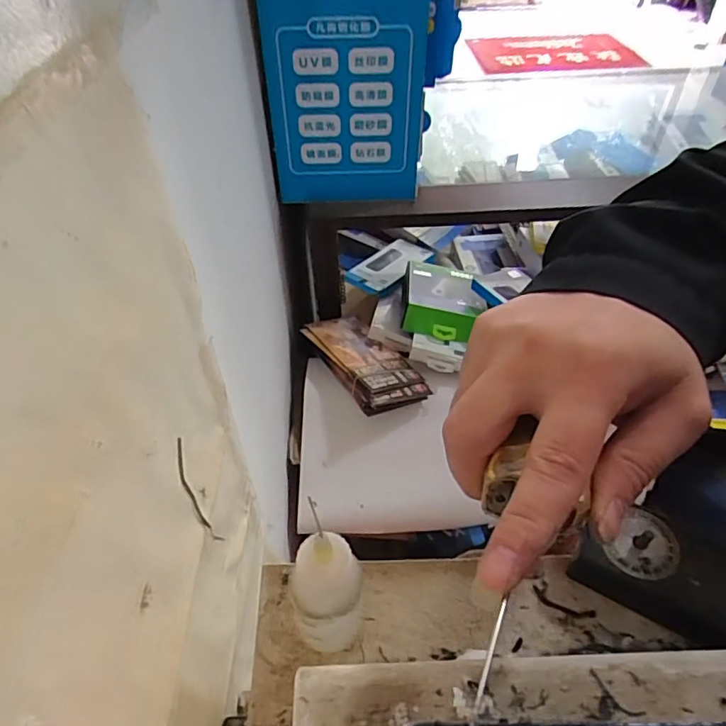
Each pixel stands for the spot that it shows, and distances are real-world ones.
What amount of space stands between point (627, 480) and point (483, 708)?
0.338 ft

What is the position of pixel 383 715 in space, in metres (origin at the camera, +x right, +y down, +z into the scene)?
(0.008, 0.134, 0.207)

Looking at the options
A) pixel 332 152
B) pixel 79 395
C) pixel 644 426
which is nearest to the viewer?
pixel 644 426

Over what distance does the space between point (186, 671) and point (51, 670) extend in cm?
17.3

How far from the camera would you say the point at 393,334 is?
96.6 centimetres

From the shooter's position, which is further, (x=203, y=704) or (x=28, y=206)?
(x=203, y=704)

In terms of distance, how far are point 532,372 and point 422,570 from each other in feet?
0.538

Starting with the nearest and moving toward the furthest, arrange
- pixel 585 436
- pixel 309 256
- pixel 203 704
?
pixel 585 436 < pixel 203 704 < pixel 309 256

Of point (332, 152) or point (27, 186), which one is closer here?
point (27, 186)

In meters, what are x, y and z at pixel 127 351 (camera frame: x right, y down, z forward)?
(-0.124, -0.006, 0.287)

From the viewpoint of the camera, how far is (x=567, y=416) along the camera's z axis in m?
0.194

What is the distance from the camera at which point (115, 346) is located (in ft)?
0.898

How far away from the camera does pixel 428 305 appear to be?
3.041 ft

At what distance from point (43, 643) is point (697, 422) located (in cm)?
26.3

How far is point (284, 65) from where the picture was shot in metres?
0.723

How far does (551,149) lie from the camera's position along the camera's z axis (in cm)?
134.3

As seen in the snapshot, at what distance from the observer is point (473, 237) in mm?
1220

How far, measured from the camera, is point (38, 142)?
21.6 centimetres

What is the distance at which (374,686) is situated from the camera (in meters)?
0.214

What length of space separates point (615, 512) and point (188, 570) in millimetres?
274

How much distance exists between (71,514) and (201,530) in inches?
6.52

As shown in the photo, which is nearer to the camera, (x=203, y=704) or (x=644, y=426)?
(x=644, y=426)

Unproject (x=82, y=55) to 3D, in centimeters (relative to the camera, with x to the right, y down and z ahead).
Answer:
(-13.1, -14.4, 25.4)
